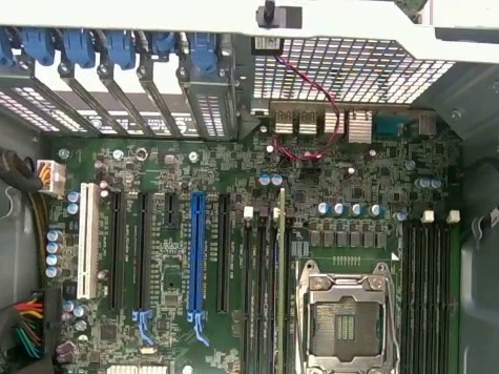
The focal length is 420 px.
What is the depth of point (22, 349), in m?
0.29
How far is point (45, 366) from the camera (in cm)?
28.1
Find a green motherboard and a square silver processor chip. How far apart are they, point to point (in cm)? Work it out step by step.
Green motherboard: at (349, 200), depth ~ 32.6 cm
Square silver processor chip: at (347, 339), depth ~ 32.1 cm
Offset in the image plane ~ 10.9 cm
Depth offset = 32.6 - 32.1 = 0.5 cm
Straight-line distance = sqrt(offset in the image plane**2 + depth offset**2) = sqrt(10.9**2 + 0.5**2) = 10.9 cm
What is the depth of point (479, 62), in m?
0.19
